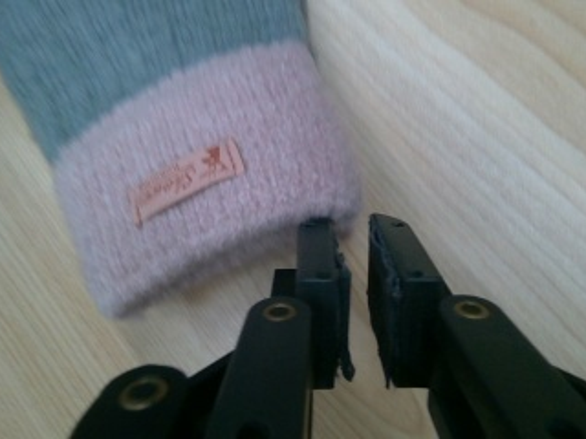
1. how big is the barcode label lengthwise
I can't see the barcode label here.
